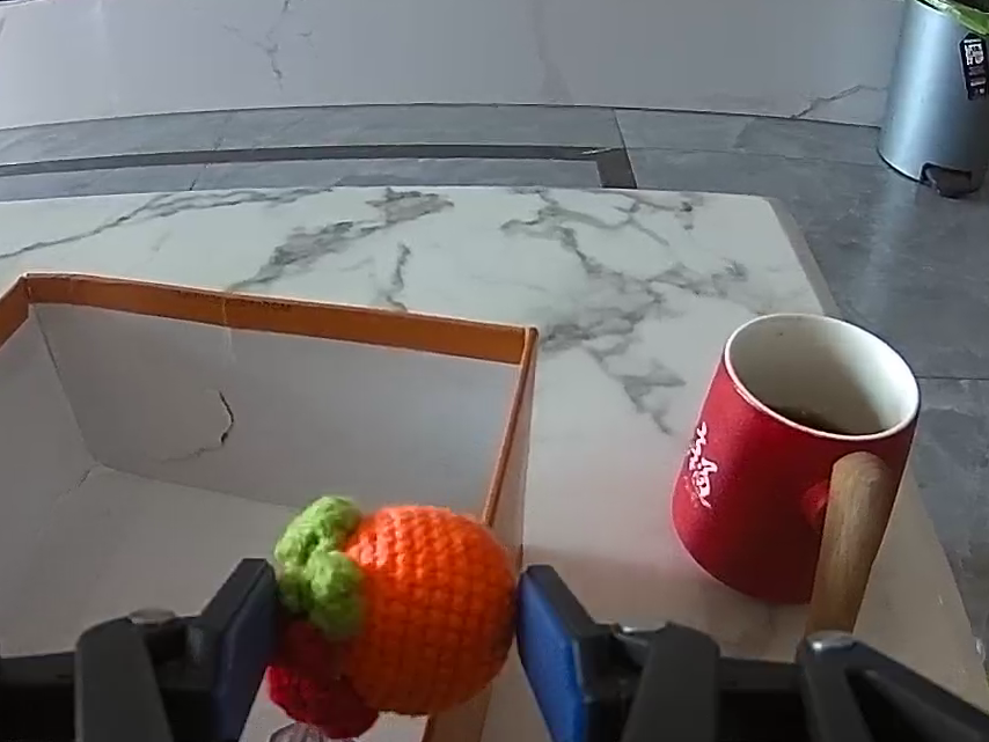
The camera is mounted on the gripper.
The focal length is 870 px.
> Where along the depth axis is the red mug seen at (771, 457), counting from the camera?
27.8 cm
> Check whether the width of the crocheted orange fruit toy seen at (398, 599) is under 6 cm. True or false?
true
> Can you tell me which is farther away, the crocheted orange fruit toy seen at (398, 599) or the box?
the box
